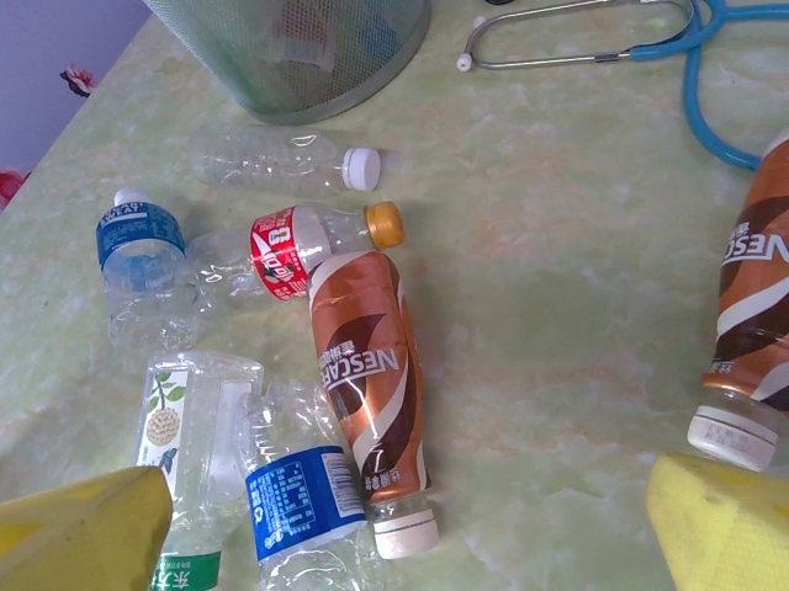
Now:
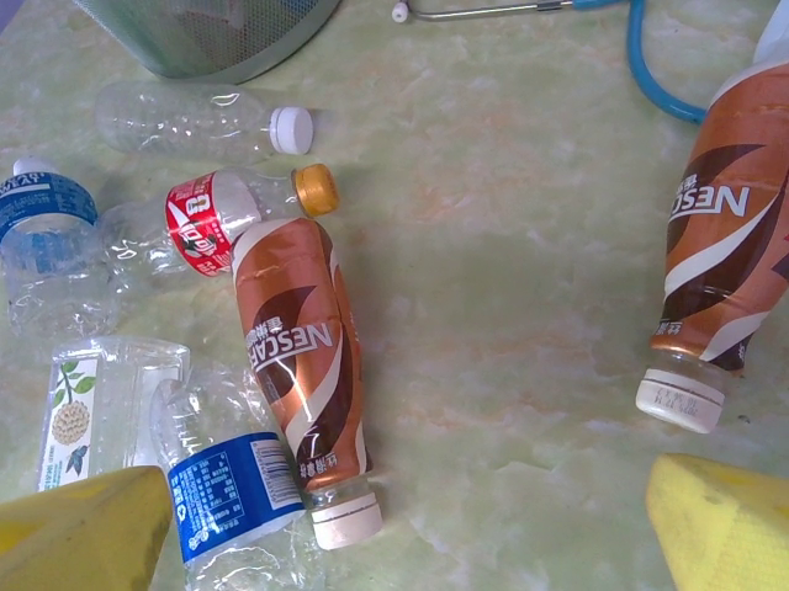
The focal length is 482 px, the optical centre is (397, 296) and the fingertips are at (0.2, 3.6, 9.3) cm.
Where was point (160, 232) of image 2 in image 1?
[245, 259]
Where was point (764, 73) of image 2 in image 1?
out of view
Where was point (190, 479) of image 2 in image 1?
[268, 484]
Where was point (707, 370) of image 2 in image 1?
[759, 409]
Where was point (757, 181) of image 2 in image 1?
out of view
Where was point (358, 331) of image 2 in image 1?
[421, 357]
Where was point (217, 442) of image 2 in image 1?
[292, 452]
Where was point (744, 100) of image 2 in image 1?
out of view
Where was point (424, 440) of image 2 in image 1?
[480, 462]
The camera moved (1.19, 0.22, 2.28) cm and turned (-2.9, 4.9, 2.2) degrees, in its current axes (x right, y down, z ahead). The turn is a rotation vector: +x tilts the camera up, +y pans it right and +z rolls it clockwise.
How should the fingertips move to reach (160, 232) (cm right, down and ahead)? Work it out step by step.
Same point in image 1: (245, 259)
Lens distortion: small
Without the rotation = (245, 259) rotated by (2.9, -4.9, -2.2) degrees = (196, 240)
Shift in x = 196 - 160 = 36 px
Pixels from centre = 196 - 397 = -201 px
Depth = (focal length * move right - pixels from centre * move ahead) / shift = (482 * 1.19 - (-201) * 2.28) / 36 = (573.58 - (-458.28)) / 36 = 1031.86 / 36 = 28.7 cm
Right of the camera: about -14.2 cm
Down from the camera: about -3.9 cm
Offset = (right, down, depth) - fingertips = (-14.2, -3.9, 28.7) - (0.2, 3.6, 9.3) = (-14.4, -7.5, 19.4) cm
If I closed now, would that point be between the fingertips? no
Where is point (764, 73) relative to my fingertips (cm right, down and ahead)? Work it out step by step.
Same point in image 1: out of view, so can't triangulate
Depth: about 20.8 cm
Right of the camera: about 16.1 cm
Down from the camera: about -9.8 cm
Offset = (right, down, depth) - fingertips = (16.1, -9.8, 20.8) - (0.2, 3.6, 9.3) = (15.9, -13.4, 11.5) cm
If I closed now, would that point be between the fingertips? no
